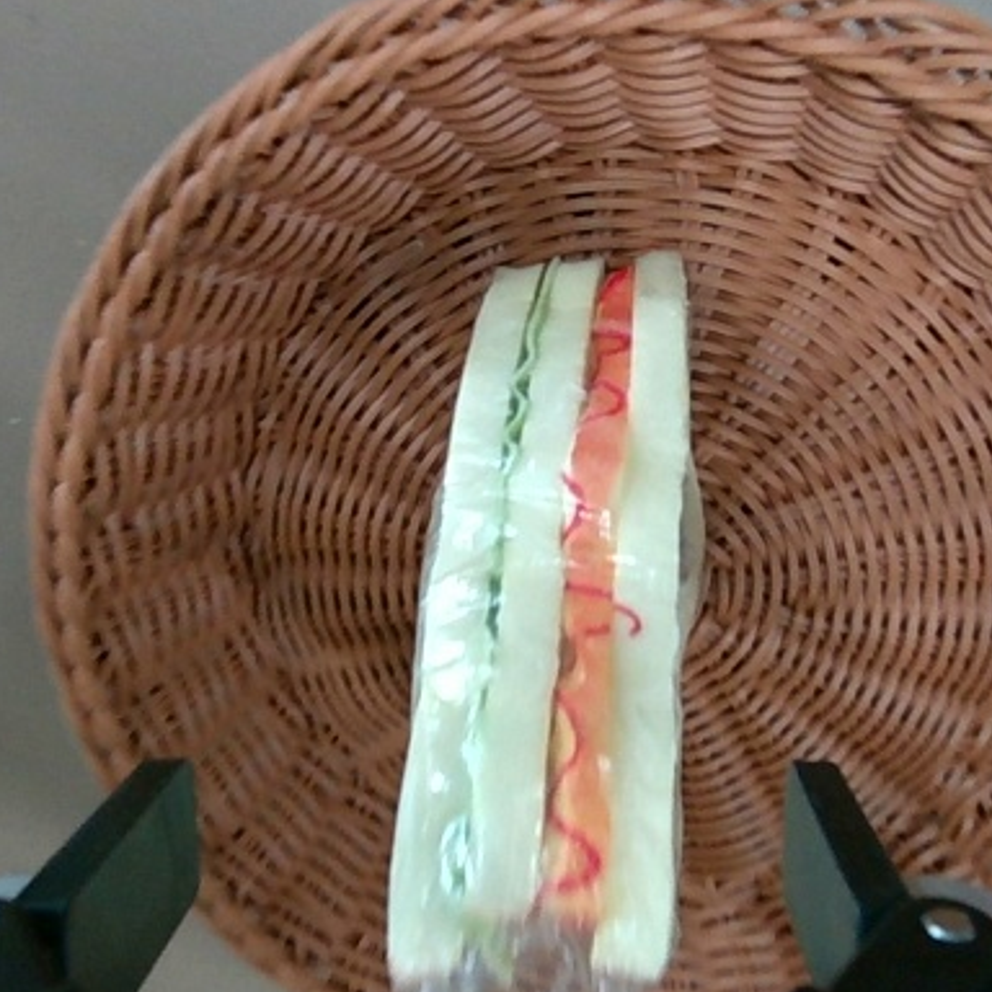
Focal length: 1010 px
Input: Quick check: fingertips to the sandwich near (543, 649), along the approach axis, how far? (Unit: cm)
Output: About 1.9 centimeters along the axis.
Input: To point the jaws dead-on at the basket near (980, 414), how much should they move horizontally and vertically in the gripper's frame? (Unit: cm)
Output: The gripper should go 11.4 centimeters to the right and 4.8 centimeters up.
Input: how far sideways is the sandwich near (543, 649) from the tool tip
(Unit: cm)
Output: It's 0.7 centimeters to the right.
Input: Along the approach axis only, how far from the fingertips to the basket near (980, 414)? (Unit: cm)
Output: Something like 9.3 centimeters.
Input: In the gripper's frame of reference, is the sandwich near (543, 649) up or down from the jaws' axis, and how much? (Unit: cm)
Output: Estimate: 1.5 centimeters up.
